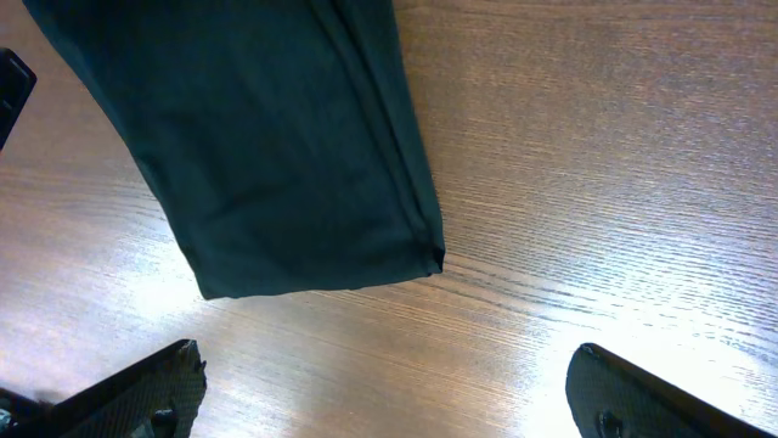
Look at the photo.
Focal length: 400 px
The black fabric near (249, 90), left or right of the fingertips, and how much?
I'd say 8.6 cm to the left.
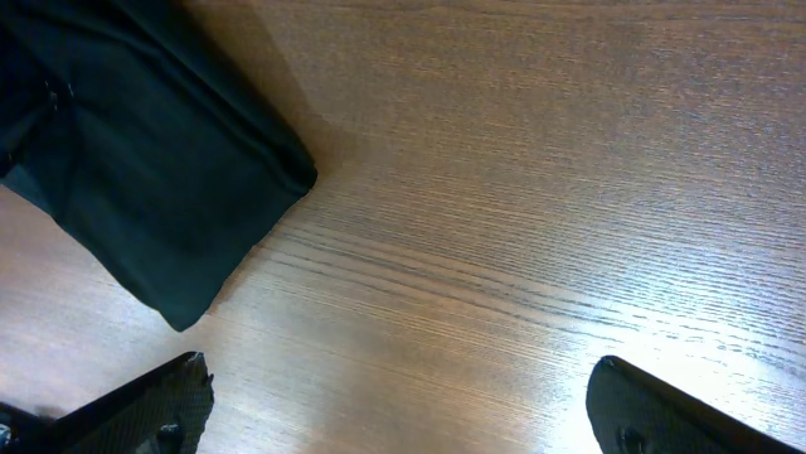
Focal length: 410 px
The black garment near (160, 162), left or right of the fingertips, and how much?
I'd say 17.0 cm to the left.
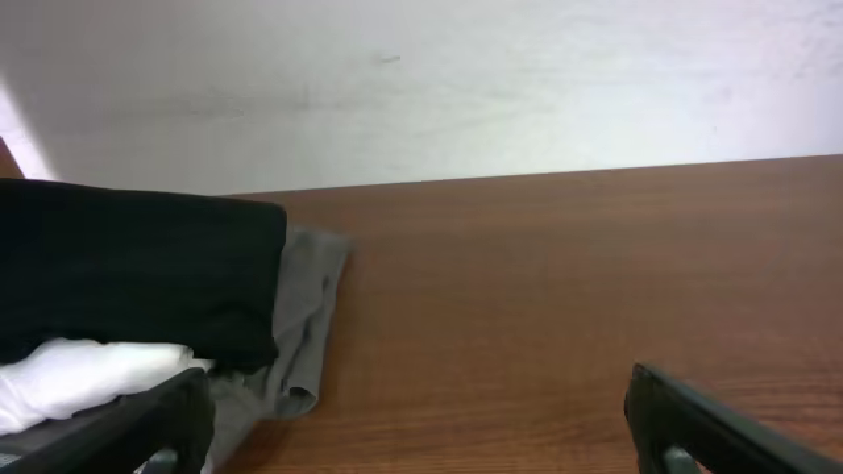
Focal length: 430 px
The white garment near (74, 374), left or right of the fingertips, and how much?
I'd say 19.7 cm to the left.
